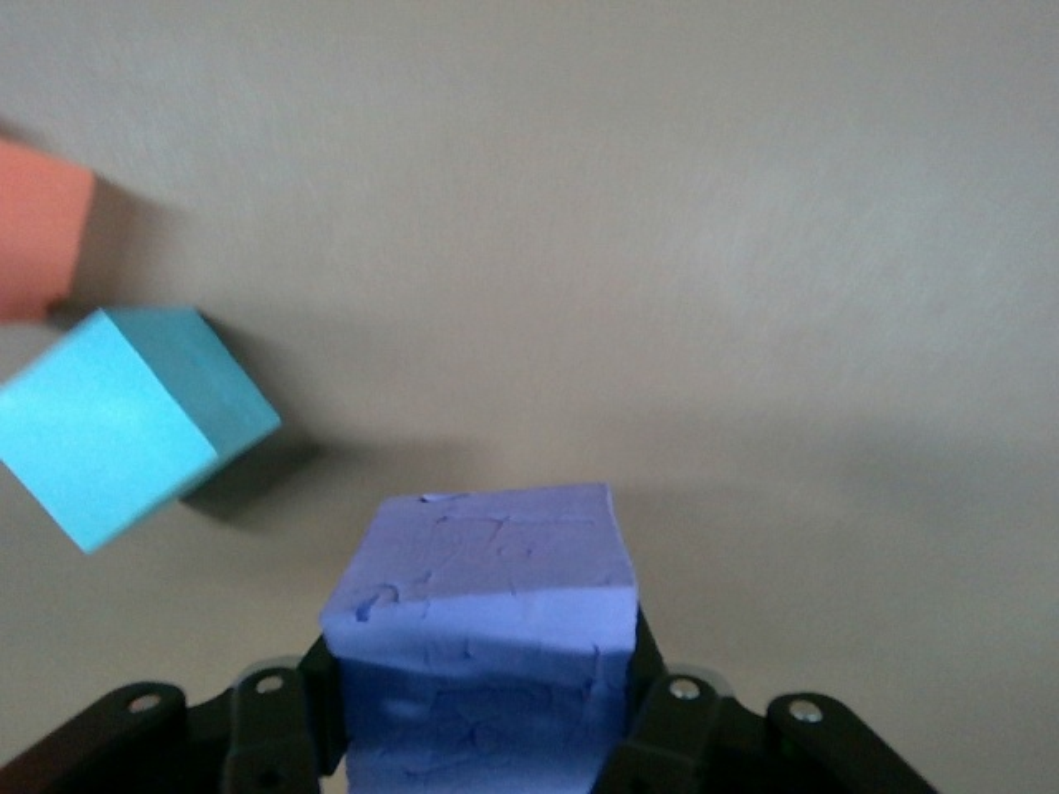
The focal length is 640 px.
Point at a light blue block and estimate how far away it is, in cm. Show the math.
Location: (124, 422)
Endpoints: (65, 338), (181, 493)
Size in the image = √((181 − 65)² + (493 − 338)²) = 194 px
Real size ≈ 6.2 cm
Distance = focal length × real size / size in the image = 640 × 6.2 / 194 = 20.5 cm
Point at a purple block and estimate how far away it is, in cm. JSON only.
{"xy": [482, 636], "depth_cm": 11.7}
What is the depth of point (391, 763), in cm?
12.3
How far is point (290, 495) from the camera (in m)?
0.276
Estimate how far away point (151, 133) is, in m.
0.250
